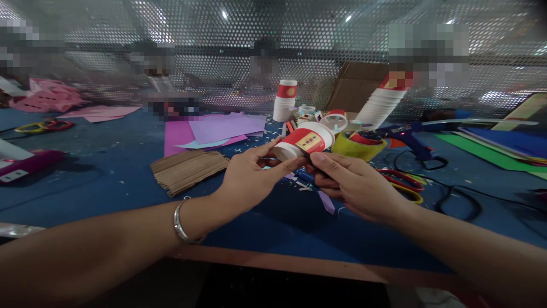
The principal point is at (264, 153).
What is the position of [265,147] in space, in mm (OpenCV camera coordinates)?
(1, -12, 199)

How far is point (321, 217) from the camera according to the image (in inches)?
8.00

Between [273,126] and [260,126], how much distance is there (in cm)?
4.5

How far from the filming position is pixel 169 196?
0.731ft

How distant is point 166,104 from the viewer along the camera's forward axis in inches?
18.68

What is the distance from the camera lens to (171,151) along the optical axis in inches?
13.11

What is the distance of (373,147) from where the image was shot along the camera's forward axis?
0.29 meters

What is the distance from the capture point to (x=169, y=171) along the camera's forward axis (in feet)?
0.88

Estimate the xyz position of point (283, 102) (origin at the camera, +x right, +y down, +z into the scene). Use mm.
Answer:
(62, -225, 448)

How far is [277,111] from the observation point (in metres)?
0.48

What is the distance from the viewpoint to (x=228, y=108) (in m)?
0.61

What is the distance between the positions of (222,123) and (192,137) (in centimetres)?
12.9

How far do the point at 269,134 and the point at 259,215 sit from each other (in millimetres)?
297

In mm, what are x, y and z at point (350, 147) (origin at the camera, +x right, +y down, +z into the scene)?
(193, -18, 302)

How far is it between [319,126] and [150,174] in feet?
1.09

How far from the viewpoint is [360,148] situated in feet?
0.95
